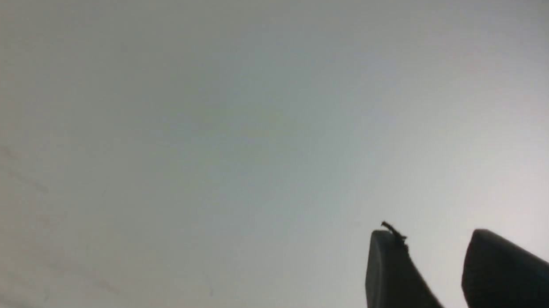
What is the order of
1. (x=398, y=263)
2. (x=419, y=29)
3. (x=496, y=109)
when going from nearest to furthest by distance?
(x=398, y=263)
(x=419, y=29)
(x=496, y=109)

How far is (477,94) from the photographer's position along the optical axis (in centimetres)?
29.6

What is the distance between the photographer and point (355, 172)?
0.295m

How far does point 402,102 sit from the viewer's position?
288mm

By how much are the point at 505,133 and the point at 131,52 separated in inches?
10.89

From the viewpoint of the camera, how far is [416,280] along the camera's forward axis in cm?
8.9

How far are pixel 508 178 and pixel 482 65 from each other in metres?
0.093

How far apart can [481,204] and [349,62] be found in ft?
0.521

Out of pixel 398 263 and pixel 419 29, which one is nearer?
pixel 398 263

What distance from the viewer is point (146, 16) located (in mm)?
250

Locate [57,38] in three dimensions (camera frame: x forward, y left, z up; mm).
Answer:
(246, 132, 70)

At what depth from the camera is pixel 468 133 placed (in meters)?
0.302

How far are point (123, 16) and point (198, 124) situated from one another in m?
0.079

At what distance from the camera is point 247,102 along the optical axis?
0.271 meters

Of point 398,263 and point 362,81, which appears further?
point 362,81

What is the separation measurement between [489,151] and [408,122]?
73mm

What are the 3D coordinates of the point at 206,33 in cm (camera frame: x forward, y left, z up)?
(25.7, 4.3, 7.7)

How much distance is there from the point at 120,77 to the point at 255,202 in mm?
123

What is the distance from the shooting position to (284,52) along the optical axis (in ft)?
0.876

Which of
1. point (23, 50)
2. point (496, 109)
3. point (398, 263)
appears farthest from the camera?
point (496, 109)

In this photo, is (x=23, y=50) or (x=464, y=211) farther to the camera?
(x=464, y=211)

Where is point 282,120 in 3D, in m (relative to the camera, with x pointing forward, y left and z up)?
(0.277, -0.006, 0.024)

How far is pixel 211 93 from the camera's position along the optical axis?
266 millimetres
